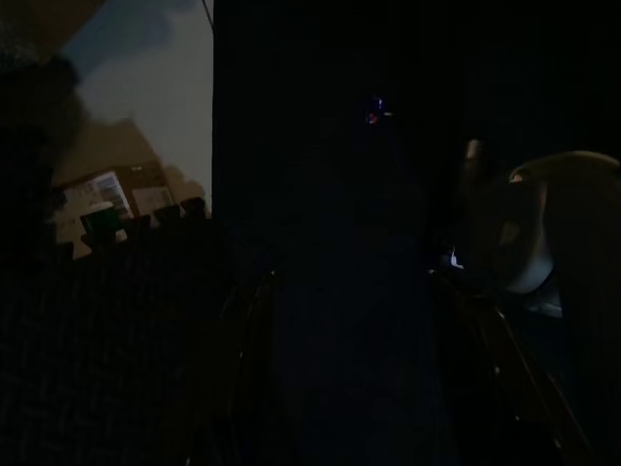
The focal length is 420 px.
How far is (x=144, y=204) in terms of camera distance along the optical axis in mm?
647

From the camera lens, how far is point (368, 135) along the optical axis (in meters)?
0.68

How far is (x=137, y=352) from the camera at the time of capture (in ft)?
1.49

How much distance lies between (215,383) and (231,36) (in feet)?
2.45

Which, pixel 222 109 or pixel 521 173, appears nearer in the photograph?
pixel 521 173

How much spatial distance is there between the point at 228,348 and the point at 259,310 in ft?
0.04

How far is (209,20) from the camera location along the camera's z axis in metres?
0.65

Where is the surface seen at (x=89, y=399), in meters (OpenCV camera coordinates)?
(-0.211, 0.159, 0.399)

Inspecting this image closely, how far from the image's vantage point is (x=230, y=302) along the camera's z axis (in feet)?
0.30

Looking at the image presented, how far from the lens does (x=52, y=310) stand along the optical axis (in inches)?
15.62

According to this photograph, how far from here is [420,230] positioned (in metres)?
0.69

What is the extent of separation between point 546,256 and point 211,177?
619 millimetres

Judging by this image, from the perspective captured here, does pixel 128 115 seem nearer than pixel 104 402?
No

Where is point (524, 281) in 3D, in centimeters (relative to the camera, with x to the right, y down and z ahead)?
(12.0, 2.7, 23.0)

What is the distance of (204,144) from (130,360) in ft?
1.25

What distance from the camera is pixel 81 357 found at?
1.332 feet

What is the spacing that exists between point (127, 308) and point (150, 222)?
0.20 metres

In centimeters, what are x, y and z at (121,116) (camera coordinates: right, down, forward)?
(-31.8, -19.6, 70.6)

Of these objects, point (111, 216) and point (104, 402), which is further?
point (111, 216)

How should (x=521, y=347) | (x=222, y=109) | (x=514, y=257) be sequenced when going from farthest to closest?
(x=222, y=109), (x=514, y=257), (x=521, y=347)

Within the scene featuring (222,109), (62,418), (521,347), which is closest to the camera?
(521,347)

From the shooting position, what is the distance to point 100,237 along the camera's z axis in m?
0.62

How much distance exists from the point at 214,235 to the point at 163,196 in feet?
0.35
